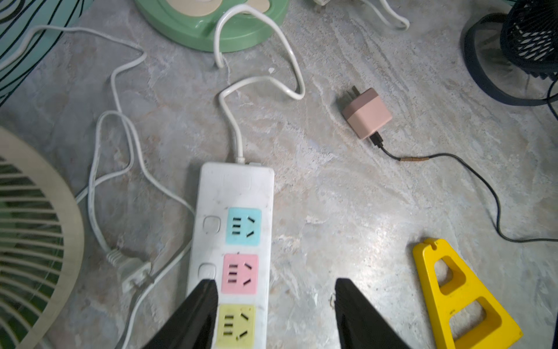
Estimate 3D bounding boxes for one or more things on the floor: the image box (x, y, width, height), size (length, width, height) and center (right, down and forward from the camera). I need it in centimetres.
1. white electric plug: [107, 249, 44, 44], [4.3, 3.3, 1.8], [-15.2, 8.6, 19.5] cm
2. pink charger: [342, 88, 50, 52], [4.4, 4.3, 2.7], [10.9, -6.8, 25.3] cm

